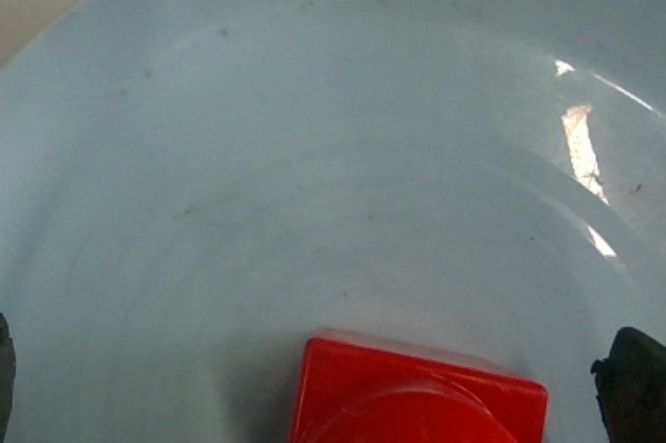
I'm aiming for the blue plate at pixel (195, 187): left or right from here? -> left
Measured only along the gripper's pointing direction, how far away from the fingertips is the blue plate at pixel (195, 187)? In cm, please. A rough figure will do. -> 4 centimetres
